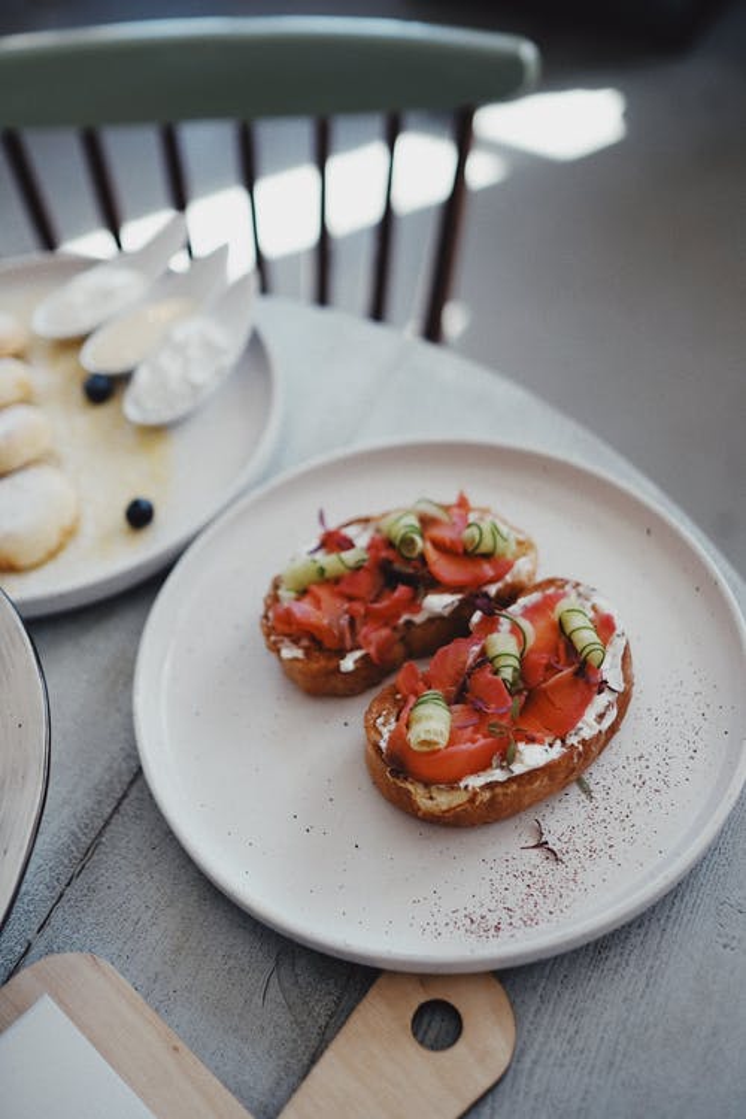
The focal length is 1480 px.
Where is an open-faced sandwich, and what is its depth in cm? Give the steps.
Location: (390, 593)
Endpoints: (267, 646), (524, 533)
Span in the image = √((524 − 267)² + (646 − 533)²) = 281 px
Physical span ≈ 12.0 cm
Distance from the camera = focal length × physical span ÷ span in the image = 1480 × 12.0 ÷ 281 = 63.2 cm
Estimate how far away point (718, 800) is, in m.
0.569
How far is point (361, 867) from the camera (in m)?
0.574
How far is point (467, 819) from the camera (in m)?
0.575
